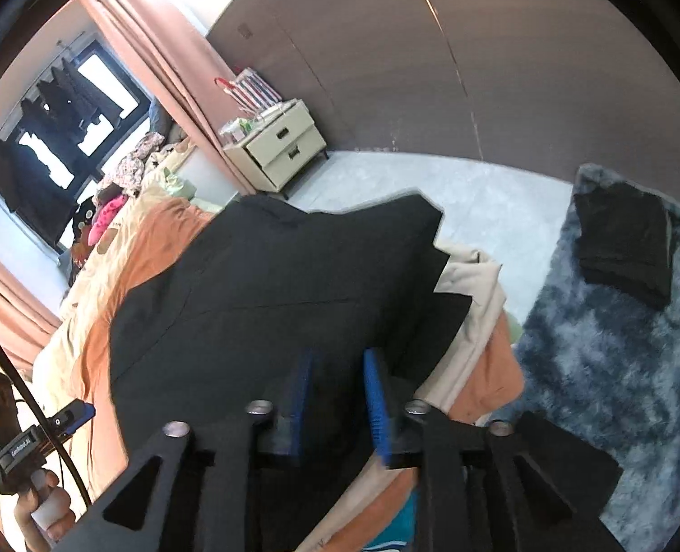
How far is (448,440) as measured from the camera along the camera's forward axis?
65 mm

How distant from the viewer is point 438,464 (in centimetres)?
5.6

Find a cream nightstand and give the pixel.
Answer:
[283,155]

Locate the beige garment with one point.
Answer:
(485, 289)

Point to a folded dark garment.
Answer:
(626, 245)

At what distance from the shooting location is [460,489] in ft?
0.155

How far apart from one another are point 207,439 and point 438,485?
0.211ft

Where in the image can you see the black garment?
[274, 295]

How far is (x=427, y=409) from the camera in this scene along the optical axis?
0.259 ft

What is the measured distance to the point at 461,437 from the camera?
67 mm

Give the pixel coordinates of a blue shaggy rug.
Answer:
(612, 362)

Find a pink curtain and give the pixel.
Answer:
[179,78]

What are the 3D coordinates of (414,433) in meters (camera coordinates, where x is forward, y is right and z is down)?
(0.071, 0.022, 0.046)

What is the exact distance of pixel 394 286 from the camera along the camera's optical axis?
142 millimetres

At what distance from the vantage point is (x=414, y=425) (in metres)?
0.073

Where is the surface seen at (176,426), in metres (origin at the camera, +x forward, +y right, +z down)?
(0.065, -0.049, 0.045)

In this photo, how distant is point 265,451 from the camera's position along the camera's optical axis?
0.065 metres
